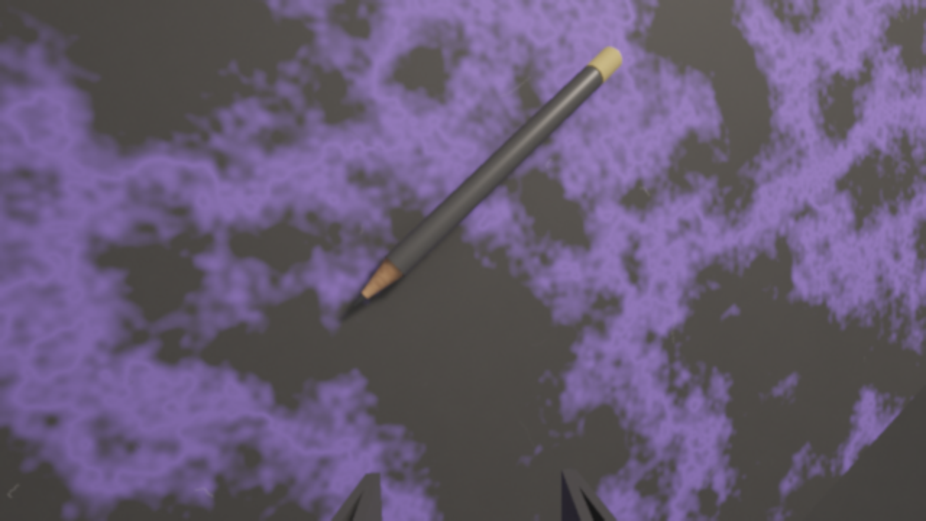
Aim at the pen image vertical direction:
Up.
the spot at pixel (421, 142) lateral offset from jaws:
Left: 1.6 cm.
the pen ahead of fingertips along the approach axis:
6.9 cm.
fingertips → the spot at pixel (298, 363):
7.6 cm.
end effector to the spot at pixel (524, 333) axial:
7.9 cm.
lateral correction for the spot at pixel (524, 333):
Right.
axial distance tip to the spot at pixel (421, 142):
7.1 cm.
